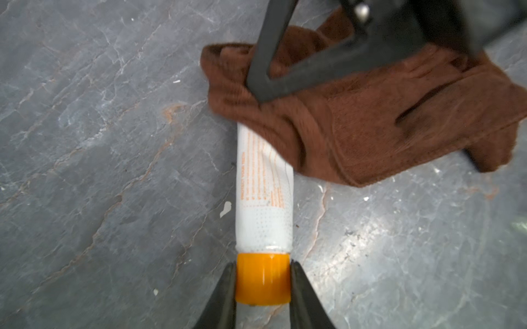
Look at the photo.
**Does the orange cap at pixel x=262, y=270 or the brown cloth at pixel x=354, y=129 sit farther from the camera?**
the brown cloth

